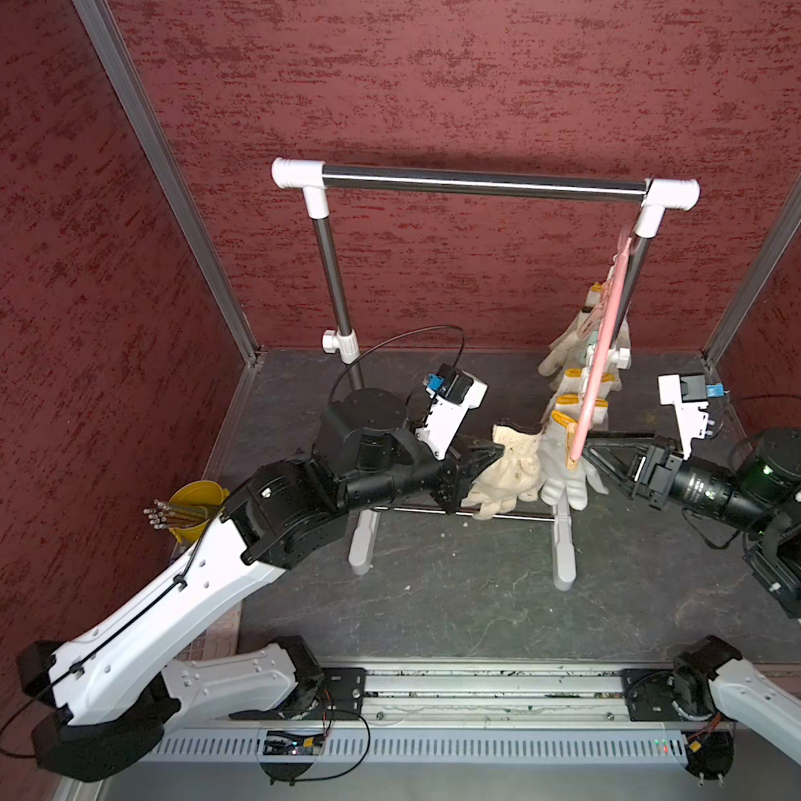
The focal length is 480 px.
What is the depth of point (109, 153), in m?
0.77
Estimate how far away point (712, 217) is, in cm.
97.9
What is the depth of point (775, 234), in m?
0.99
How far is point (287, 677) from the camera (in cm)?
62.2
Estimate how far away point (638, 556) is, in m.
0.91
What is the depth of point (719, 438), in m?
1.07
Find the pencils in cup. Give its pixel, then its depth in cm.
(161, 515), 75.4 cm
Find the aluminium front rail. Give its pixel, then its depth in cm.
(468, 695), 76.6 cm
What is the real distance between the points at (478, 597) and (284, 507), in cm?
55.0
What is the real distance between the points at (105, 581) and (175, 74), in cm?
82.4
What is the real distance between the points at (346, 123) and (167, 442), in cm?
67.7
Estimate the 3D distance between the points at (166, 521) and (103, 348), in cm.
28.8
